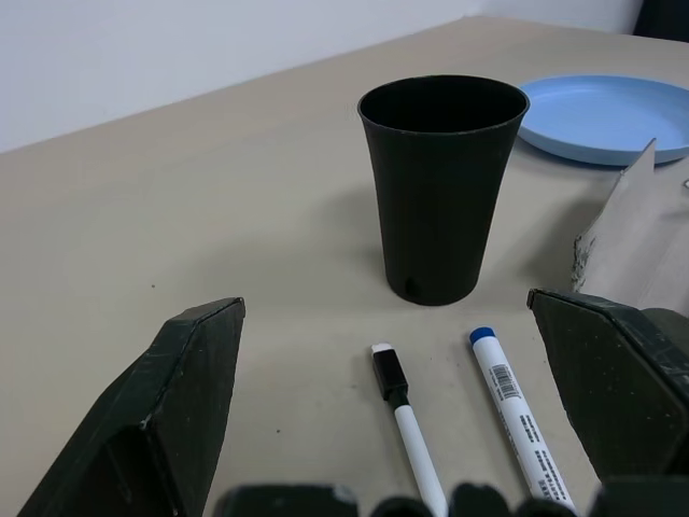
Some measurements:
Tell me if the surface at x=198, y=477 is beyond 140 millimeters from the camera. no
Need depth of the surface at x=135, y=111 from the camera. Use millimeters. approximately 597 millimeters
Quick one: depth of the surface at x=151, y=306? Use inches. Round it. approximately 11 inches
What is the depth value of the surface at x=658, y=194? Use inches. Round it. approximately 13 inches
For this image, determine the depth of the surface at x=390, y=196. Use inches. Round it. approximately 9 inches
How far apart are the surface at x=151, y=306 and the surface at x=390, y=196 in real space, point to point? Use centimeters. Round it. approximately 17 centimeters
